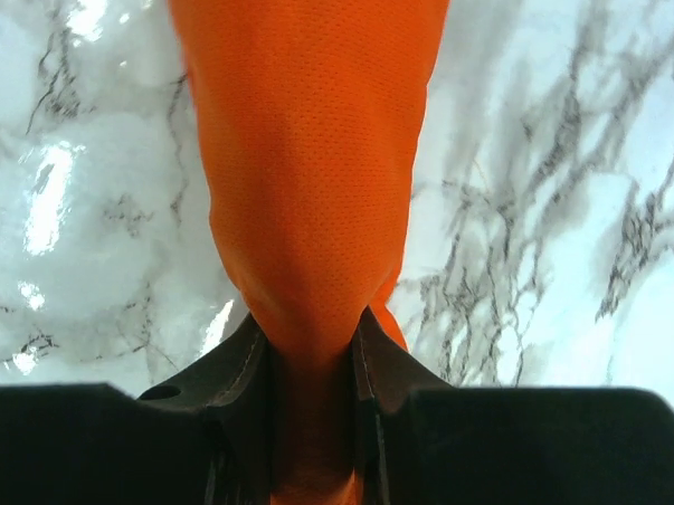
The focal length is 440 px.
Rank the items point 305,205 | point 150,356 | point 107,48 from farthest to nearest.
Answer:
point 150,356
point 107,48
point 305,205

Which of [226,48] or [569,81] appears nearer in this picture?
[226,48]

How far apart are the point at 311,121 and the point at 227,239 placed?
37 mm

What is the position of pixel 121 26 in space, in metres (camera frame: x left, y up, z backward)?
(0.071, 0.074, -0.141)

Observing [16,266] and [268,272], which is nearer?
[268,272]

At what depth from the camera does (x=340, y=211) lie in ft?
0.337

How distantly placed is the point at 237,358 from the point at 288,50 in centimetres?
6.9

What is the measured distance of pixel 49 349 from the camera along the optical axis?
16.5cm

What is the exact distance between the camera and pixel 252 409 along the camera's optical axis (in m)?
0.086

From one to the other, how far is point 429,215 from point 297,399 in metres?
0.107

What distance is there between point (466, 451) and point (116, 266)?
161 millimetres

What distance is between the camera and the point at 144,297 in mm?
169

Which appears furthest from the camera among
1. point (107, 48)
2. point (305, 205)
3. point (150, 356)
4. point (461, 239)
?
point (461, 239)

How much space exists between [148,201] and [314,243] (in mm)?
88

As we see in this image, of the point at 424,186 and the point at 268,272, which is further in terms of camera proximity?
the point at 424,186

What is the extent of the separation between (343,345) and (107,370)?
11.5cm

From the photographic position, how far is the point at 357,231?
10.6 centimetres

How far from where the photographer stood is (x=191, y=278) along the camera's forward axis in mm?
172

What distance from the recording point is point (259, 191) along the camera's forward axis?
105 millimetres

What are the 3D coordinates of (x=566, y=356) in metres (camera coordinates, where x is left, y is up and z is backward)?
(-0.124, -0.056, -0.237)

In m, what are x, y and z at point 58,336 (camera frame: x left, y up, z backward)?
(0.106, -0.032, -0.165)

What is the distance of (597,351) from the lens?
24.2 cm

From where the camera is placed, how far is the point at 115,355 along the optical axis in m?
0.173
